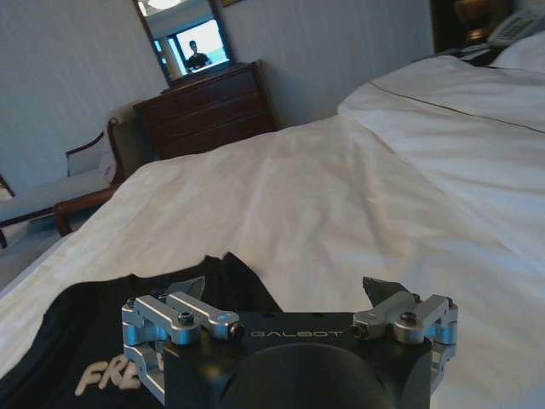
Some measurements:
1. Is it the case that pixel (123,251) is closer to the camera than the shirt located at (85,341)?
no
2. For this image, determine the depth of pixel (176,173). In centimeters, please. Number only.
130.5
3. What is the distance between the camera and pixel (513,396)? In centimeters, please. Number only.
28.9
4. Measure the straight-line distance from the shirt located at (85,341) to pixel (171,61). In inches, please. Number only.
124.4
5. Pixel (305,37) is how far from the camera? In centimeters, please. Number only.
307.3
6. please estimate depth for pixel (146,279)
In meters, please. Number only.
0.667
